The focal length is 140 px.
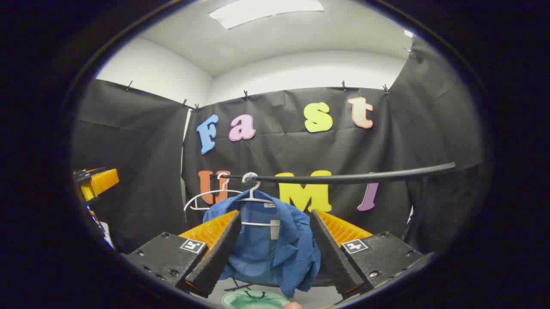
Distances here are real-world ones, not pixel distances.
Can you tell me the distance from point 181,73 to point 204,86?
1.694ft

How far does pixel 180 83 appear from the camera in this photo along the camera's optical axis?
4.373ft

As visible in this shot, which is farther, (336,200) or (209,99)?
(209,99)

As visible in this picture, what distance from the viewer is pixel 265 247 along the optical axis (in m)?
0.369

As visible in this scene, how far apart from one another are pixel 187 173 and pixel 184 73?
5.631 ft

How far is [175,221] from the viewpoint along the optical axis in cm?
69.3

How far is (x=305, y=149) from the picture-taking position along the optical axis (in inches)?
34.10

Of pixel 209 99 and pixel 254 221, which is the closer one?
pixel 254 221

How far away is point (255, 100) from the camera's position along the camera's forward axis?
100.2 cm

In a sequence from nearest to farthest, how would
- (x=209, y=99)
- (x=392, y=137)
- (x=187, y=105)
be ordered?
1. (x=392, y=137)
2. (x=187, y=105)
3. (x=209, y=99)

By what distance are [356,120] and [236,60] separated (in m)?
1.932

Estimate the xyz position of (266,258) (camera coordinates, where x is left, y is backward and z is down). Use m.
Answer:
(0.030, -0.352, 0.389)

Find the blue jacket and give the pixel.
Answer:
[275,249]

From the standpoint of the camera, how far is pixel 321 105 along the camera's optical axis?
0.913m

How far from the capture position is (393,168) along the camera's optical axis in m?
0.725

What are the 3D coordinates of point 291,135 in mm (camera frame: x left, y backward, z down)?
(-110, -904, -169)

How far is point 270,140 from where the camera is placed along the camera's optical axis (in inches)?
36.19

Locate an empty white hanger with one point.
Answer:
[206, 198]

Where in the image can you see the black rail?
[343, 177]

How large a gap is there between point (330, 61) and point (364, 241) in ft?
6.775
